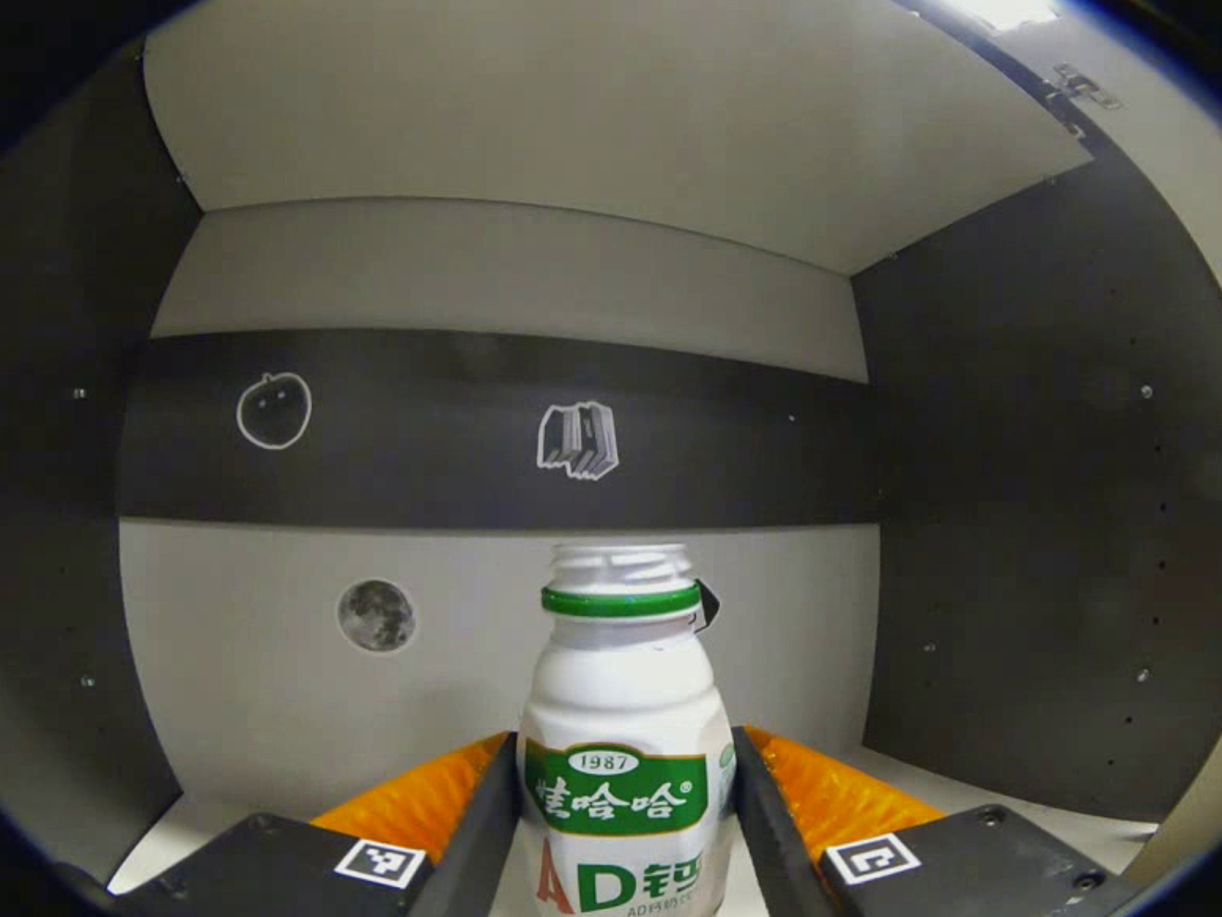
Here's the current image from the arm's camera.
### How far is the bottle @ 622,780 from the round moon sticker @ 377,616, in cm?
17.8

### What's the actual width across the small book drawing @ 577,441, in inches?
1.7

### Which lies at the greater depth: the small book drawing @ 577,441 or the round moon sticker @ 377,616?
small book drawing

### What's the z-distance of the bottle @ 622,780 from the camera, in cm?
9.7

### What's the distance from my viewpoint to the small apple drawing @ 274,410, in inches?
8.4

